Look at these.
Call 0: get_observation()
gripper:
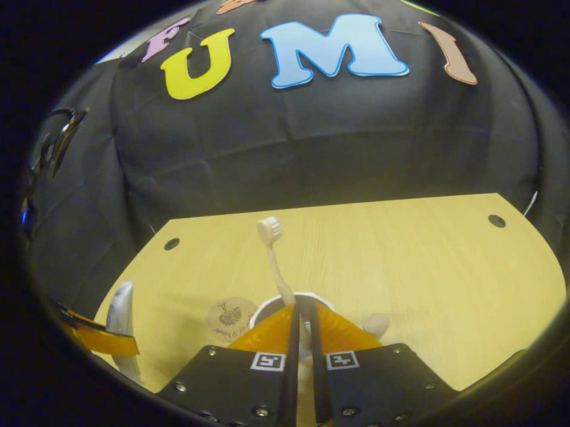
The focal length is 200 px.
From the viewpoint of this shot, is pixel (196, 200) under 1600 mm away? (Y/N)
Y
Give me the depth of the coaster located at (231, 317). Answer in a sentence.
Along the camera's viewing axis, the coaster located at (231, 317) is 239 mm out.
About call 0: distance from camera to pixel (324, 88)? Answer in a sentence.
From the lens, pixel (324, 88) is about 378 mm away.
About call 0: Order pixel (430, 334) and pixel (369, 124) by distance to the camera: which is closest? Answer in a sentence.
Of pixel (430, 334) and pixel (369, 124), the one in front from the camera's view is pixel (430, 334).
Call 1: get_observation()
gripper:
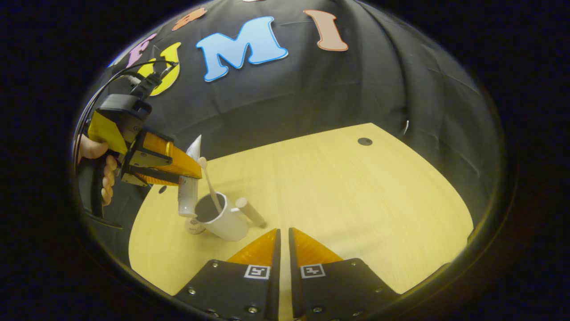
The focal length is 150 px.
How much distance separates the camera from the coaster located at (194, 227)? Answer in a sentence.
The depth of the coaster located at (194, 227) is 285 mm.
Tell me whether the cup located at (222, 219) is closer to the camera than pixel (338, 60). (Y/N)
Y
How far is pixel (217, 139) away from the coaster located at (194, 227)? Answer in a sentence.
A straight line from pixel (217, 139) to the coaster located at (194, 227) would be 458 mm long.
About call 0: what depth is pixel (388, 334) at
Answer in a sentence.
From the look of it, pixel (388, 334) is 163 mm from the camera.
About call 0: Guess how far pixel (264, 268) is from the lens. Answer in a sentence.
Pixel (264, 268) has a depth from the camera of 330 mm.
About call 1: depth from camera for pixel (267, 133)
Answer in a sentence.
The estimated depth of pixel (267, 133) from the camera is 608 mm.
